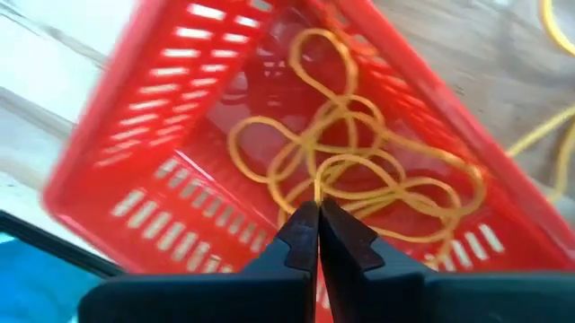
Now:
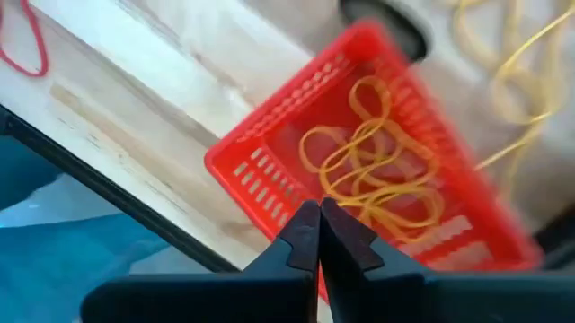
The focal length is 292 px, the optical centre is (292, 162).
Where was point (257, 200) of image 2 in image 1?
[161, 248]
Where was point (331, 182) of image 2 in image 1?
[284, 194]
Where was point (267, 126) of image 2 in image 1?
[166, 125]
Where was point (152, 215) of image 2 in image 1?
[74, 251]
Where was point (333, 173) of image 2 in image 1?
[288, 181]
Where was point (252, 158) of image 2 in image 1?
[157, 177]
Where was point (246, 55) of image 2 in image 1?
[120, 14]
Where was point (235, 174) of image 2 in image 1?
[117, 215]
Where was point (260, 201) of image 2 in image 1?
[167, 249]
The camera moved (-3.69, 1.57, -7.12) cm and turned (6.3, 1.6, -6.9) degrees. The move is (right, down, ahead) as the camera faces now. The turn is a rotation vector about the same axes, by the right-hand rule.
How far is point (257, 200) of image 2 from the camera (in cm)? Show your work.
Same point in image 1: (161, 248)
Lens distortion: small
Corrected for the turn = (161, 248) rotated by (-6.3, -1.6, 6.9) degrees = (134, 268)
Shift in x = 134 - 257 = -123 px
Pixels from centre = 134 - 292 = -158 px
Depth = (focal length * move right - pixels from centre * move ahead) / shift = (292 * (-3.69) - (-158) * (-7.12)) / (-123) = (-1077.48 - 1124.96) / (-123) = -2202.44 / (-123) = 17.9 cm
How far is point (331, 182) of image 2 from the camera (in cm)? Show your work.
Same point in image 1: (284, 194)
Lens distortion: small
Corrected for the turn = (284, 194) rotated by (-6.3, -1.6, 6.9) degrees = (270, 225)
Shift in x = 270 - 331 = -61 px
Pixels from centre = 270 - 292 = -22 px
Depth = (focal length * move right - pixels from centre * move ahead) / shift = (292 * (-3.69) - (-22) * (-7.12)) / (-61) = (-1077.48 - 156.64) / (-61) = -1234.12 / (-61) = 20.2 cm
